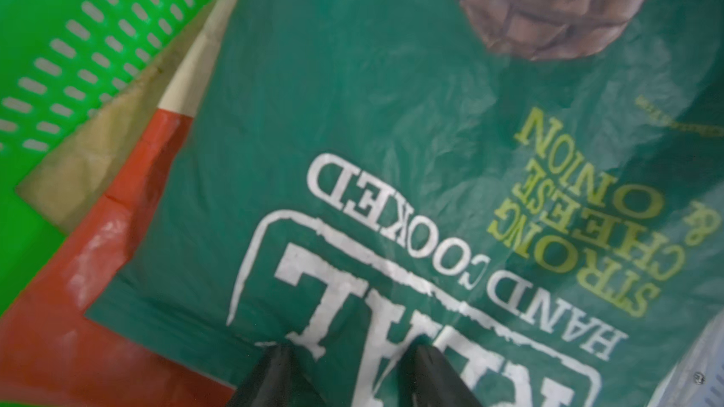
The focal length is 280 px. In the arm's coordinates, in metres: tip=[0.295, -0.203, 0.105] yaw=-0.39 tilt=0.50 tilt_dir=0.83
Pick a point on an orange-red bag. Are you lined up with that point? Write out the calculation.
Orange-red bag: pixel (57, 342)
Going straight down, the gripper lands at: (342, 352)
Gap right in the picture: about -0.085 m
Gap up in the picture: about 0.009 m
Picture right, in the arm's axes = (cos(yaw), sin(yaw)) = (cos(-0.39), sin(-0.39)) = (0.925, -0.380)
Picture up, in the arm's axes = (-sin(yaw), cos(yaw)) = (0.380, 0.925)
Move = gap right * picture right + gap up * picture up = -0.085 * (0.925, -0.380) + 0.009 * (0.380, 0.925) = (-0.075, 0.041) m
Goal = tip + move = (0.295, -0.203) + (-0.075, 0.041) = (0.220, -0.162) m
Length of the move = sqrt((-0.075)^2 + 0.041^2) = 0.085 m
Lined up (within 0.02 m)? 0.085 >= 0.02, so no
